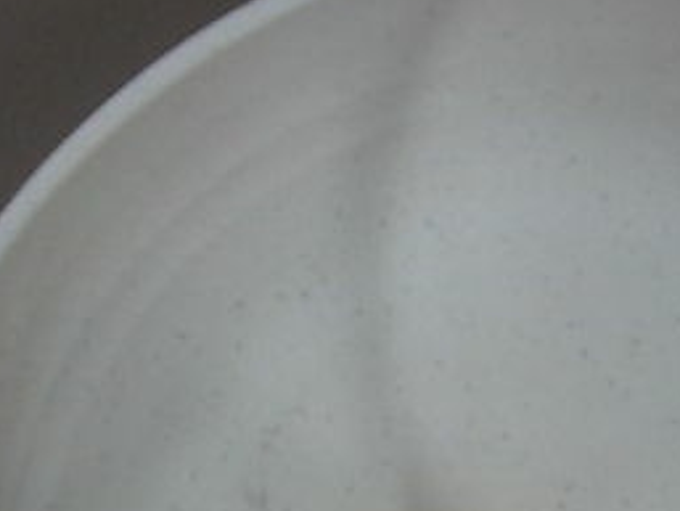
does the spot at (279, 14) sit closer to the lens than the spot at (152, 14) does
True or false?
true
Report the depth value at the spot at (395, 329). Tell me briefly.
Somewhere near 176 mm.
how far is it the spot at (673, 184) to the spot at (395, 329)
Tell me briefly.
Roughly 44 mm in a straight line.
Give the depth of the spot at (673, 184) relative to the camera. Tell me briefly.
Looks like 174 mm.
How far back from the lens is the spot at (226, 131)? Tell me briefly.
Its depth is about 163 mm.
Give the depth of the spot at (665, 131) relative to the camera. Tell me briefly.
172 mm or so.
The spot at (665, 131) to the spot at (226, 131), how far? Tell me briefly.
It's about 60 mm.
